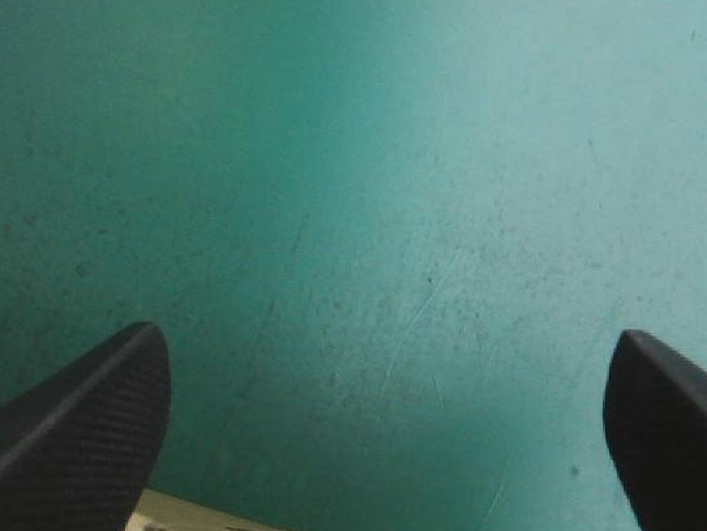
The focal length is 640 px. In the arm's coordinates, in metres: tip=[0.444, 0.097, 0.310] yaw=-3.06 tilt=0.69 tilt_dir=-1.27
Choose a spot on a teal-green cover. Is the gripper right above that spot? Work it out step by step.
Teal-green cover: at (359, 154)
Where the gripper would land: (455, 396)
Error right in the image: about -0.054 m
Error up in the image: about 0.135 m
Image right, in the arm's axes = (cos(yaw), sin(yaw)) = (cos(-3.06), sin(-3.06)) = (-0.997, -0.082)
Image up, in the arm's axes = (-sin(yaw), cos(yaw)) = (0.082, -0.997)
Move = error right * image right + error up * image up = -0.054 * (-0.997, -0.082) + 0.135 * (0.082, -0.997) = (0.065, -0.130) m
Goal = tip + move = (0.444, 0.097) + (0.065, -0.130) = (0.509, -0.033) m
Length of the move = sqrt(0.065^2 + (-0.130)^2) = 0.145 m
Lined up (within 0.02 m)? 0.145 >= 0.02, so no
